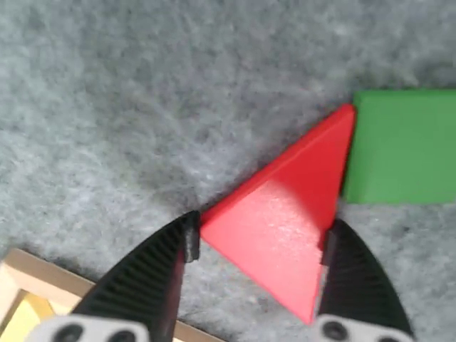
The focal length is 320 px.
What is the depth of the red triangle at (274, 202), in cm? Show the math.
Real size: about 3.4 cm
Opposite edges: (232, 193), (334, 215)
Size in pixels = sqrt((334 - 232)^2 + (215 - 193)^2) = 104 px
Distance = focal length * real size / size in pixels = 320 * 3.4 / 104 = 10.5 cm
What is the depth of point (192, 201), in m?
0.12
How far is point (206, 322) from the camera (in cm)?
15.3
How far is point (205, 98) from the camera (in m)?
0.10
